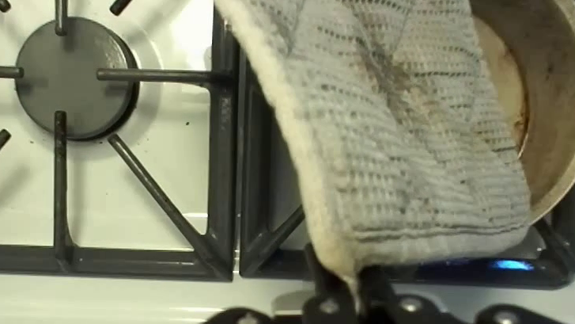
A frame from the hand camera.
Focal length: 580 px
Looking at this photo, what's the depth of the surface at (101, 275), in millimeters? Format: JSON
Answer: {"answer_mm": 386}
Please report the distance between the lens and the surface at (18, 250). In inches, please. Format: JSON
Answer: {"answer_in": 15.1}
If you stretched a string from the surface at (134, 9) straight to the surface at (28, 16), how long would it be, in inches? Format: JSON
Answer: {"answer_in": 3.0}
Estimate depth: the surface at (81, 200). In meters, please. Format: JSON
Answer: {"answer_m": 0.412}
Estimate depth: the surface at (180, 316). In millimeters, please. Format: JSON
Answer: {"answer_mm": 387}
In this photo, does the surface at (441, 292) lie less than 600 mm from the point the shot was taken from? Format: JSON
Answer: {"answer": true}
